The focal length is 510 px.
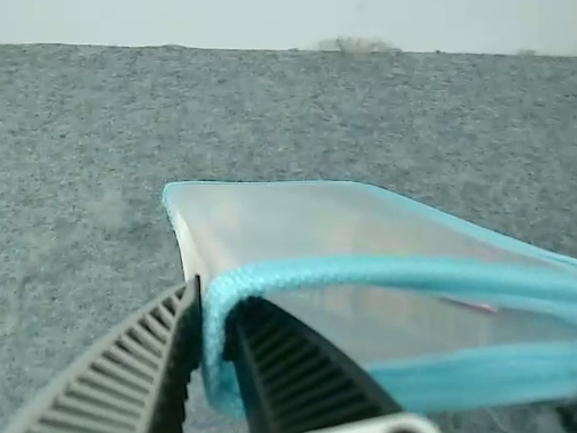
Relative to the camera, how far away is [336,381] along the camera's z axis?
9.3 cm

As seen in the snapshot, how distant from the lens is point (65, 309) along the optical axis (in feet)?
0.857

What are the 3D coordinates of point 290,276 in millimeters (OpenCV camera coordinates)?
(0, 13, 112)

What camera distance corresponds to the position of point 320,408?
8.7cm

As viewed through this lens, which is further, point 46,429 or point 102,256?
point 102,256

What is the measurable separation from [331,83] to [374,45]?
66 mm

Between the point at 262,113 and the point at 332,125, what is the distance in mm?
55

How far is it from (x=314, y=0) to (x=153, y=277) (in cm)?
27.4

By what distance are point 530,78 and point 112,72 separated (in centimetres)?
34.6

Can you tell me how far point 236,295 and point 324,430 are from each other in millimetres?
37

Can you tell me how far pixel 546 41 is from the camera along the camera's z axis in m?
0.450

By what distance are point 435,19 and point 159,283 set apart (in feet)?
1.057

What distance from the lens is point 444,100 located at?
1.335ft

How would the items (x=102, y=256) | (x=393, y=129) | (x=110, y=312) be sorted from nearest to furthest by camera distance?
(x=110, y=312), (x=102, y=256), (x=393, y=129)

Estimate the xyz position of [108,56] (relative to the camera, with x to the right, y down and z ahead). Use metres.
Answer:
(-0.156, -0.139, 0.436)

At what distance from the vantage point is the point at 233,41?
0.448 meters

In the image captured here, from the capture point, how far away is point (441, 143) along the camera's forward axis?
0.371m

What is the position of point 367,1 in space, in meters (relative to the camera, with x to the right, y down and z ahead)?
(0.065, -0.177, 0.425)

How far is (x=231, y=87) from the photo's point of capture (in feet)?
1.351

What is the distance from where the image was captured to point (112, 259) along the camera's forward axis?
0.286 meters

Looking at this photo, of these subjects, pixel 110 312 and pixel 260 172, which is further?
pixel 260 172

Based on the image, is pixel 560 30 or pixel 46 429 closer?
pixel 46 429

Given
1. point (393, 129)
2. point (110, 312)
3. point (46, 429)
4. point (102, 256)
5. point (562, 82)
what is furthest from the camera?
point (562, 82)
